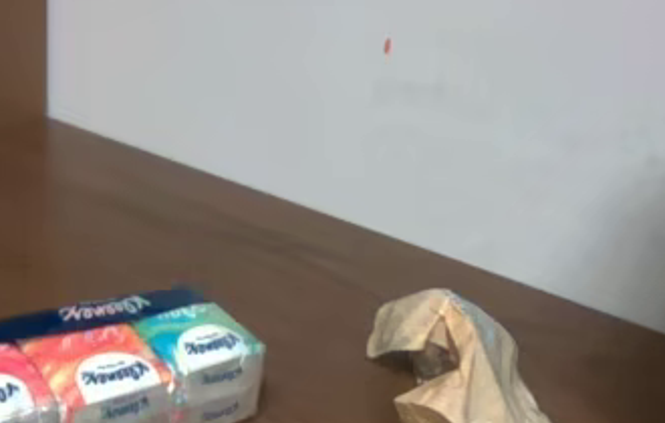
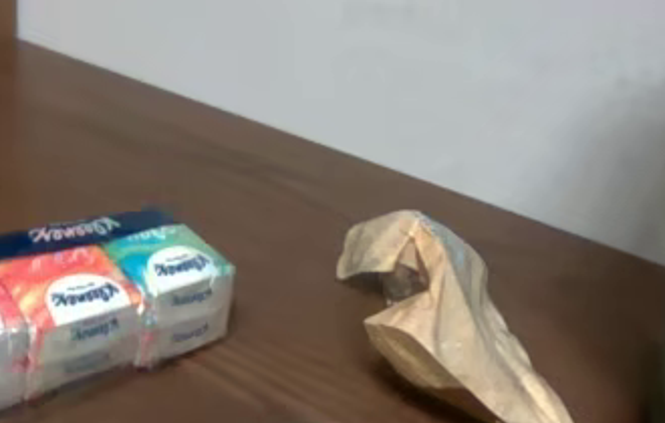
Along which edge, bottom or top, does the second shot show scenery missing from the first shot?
bottom

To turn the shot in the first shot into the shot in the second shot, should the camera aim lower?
yes

